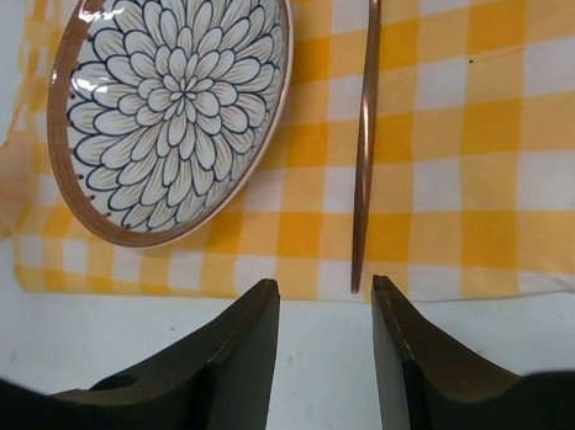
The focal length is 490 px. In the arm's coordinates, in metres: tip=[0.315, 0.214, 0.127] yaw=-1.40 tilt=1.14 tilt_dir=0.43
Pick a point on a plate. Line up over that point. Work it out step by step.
Plate: pixel (168, 88)
Spot straight below the gripper: (429, 299)
Gap right in the image: about -0.168 m
Gap up in the image: about 0.145 m
Image right, in the arm's axes = (cos(yaw), sin(yaw)) = (cos(-1.40), sin(-1.40)) = (0.170, -0.985)
Image up, in the arm's axes = (-sin(yaw), cos(yaw)) = (0.985, 0.170)
Move = gap right * image right + gap up * image up = -0.168 * (0.170, -0.985) + 0.145 * (0.985, 0.170) = (0.114, 0.190) m
Goal = tip + move = (0.315, 0.214) + (0.114, 0.190) = (0.429, 0.404) m
Length of the move = sqrt(0.114^2 + 0.190^2) = 0.222 m
Lined up to begin with (within 0.02 m)? 0.222 >= 0.02, so no
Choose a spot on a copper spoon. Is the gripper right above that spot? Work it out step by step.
Copper spoon: pixel (367, 125)
Spot straight below the gripper: (429, 299)
Gap right in the image: about -0.024 m
Gap up in the image: about 0.089 m
Image right, in the arm's axes = (cos(yaw), sin(yaw)) = (cos(-1.40), sin(-1.40)) = (0.170, -0.985)
Image up, in the arm's axes = (-sin(yaw), cos(yaw)) = (0.985, 0.170)
Move = gap right * image right + gap up * image up = -0.024 * (0.170, -0.985) + 0.089 * (0.985, 0.170) = (0.084, 0.039) m
Goal = tip + move = (0.315, 0.214) + (0.084, 0.039) = (0.399, 0.253) m
Length of the move = sqrt(0.084^2 + 0.039^2) = 0.093 m
Lined up (within 0.02 m)? 0.093 >= 0.02, so no
